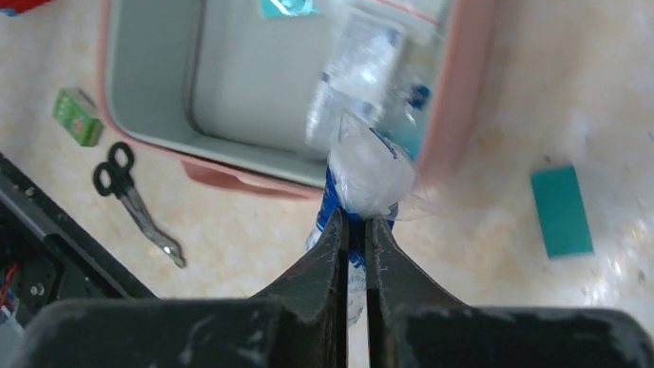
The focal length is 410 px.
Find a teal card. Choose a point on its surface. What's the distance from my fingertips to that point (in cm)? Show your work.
Where the fingertips would meet: pixel (361, 220), depth ≈ 14.9 cm
Teal card: pixel (561, 211), depth ≈ 23.1 cm
Forward = object depth − fingertip depth = 23.1 − 14.9 = 8.2 cm
Right of the fingertips ≈ 11.1 cm
Down from the fingertips ≈ 0.7 cm
Total distance = √(forward² + right² + down²) = √(8.2² + 11.1² + 0.7²) = 13.8 cm
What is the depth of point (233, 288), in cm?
35.7
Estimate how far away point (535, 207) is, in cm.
25.9
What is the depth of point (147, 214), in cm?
39.5
